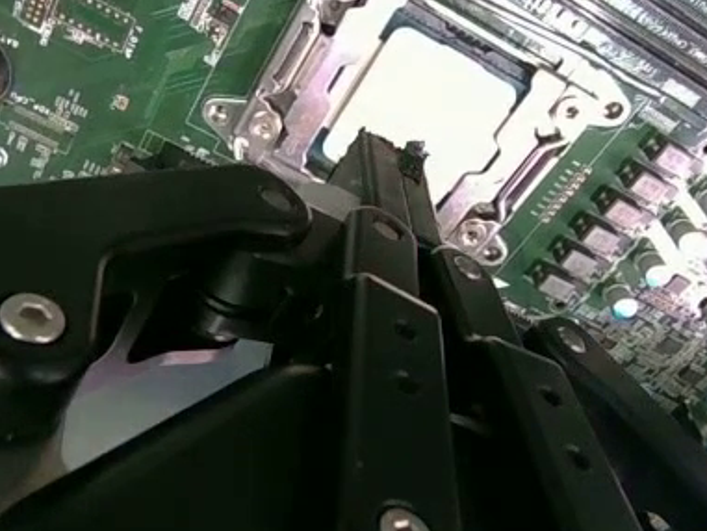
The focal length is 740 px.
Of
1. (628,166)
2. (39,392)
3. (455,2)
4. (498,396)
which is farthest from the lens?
(628,166)

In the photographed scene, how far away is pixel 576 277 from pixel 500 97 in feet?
0.232

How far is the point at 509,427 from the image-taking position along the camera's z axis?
0.293 feet

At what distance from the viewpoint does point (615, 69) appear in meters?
0.196

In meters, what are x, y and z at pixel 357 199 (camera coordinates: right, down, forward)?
(0.001, -0.012, 0.137)

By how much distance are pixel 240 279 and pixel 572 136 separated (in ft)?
0.427

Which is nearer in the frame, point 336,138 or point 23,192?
point 23,192

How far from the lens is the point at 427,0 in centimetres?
18.2

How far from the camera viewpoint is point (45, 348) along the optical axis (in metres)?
0.069

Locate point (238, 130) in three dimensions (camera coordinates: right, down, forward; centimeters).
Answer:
(-3.2, -3.8, 20.3)

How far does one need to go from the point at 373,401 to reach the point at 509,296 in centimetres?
17.2

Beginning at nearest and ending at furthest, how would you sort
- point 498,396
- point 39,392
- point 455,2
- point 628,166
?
point 39,392, point 498,396, point 455,2, point 628,166

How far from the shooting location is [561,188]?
0.718ft

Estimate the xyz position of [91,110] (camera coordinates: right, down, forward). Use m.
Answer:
(-0.074, -0.044, 0.203)

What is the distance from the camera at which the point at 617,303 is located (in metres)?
0.234

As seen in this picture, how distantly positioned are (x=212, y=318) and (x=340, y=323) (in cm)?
2.3

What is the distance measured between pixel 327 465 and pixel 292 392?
0.046ft

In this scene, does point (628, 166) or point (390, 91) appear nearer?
point (390, 91)

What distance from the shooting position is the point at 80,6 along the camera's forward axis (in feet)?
0.610

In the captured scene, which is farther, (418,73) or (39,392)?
(418,73)

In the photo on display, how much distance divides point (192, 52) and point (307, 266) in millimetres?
108

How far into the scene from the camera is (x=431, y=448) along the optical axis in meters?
0.076

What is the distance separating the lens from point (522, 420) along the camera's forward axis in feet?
0.288
